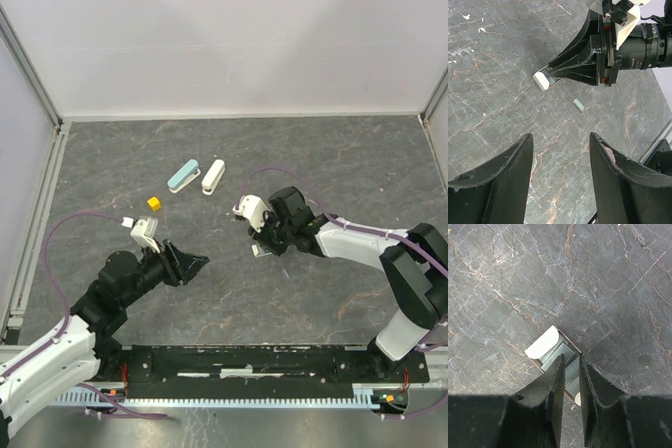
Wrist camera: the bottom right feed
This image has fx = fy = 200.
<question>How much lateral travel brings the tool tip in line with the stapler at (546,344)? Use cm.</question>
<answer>left: 1.9 centimeters</answer>
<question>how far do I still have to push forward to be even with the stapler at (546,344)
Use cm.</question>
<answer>0.8 centimeters</answer>
